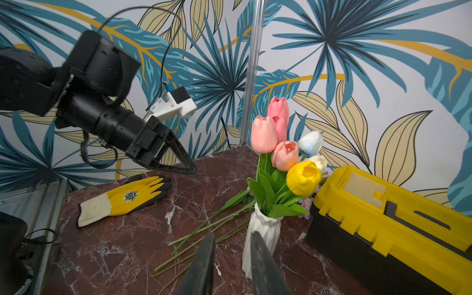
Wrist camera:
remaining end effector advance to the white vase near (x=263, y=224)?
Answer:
14.1 centimeters
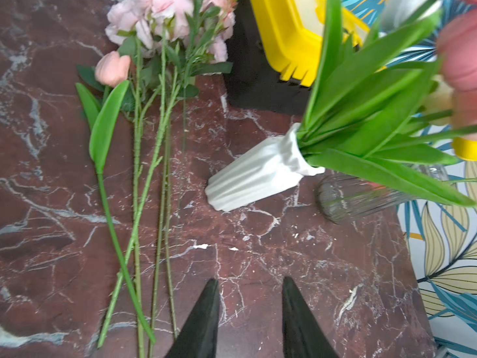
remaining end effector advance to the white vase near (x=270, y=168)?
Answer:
14.1 centimeters
